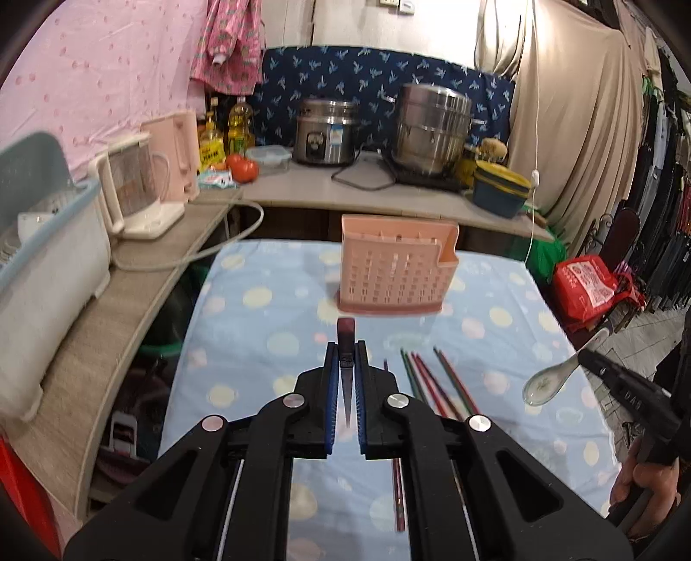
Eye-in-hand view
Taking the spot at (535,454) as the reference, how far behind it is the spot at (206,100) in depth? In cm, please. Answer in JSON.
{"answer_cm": 61}
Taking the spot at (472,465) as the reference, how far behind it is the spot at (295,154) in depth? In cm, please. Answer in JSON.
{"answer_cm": 87}
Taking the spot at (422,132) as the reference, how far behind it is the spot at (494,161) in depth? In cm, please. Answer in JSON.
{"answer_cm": 14}
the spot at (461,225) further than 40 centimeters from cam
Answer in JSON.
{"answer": true}
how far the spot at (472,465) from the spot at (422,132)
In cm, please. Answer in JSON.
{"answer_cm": 90}
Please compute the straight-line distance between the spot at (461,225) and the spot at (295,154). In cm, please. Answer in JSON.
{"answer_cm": 66}
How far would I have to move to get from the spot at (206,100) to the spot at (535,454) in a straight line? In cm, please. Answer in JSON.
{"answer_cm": 148}
